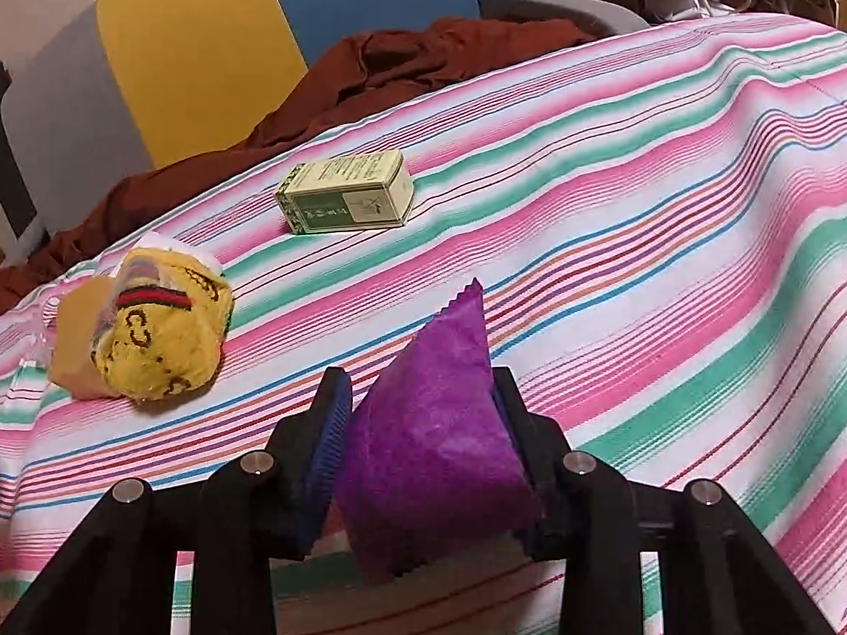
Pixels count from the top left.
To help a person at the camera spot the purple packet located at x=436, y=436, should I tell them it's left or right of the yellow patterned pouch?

right

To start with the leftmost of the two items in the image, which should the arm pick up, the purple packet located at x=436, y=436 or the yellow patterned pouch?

the yellow patterned pouch

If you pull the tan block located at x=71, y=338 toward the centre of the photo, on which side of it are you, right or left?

right

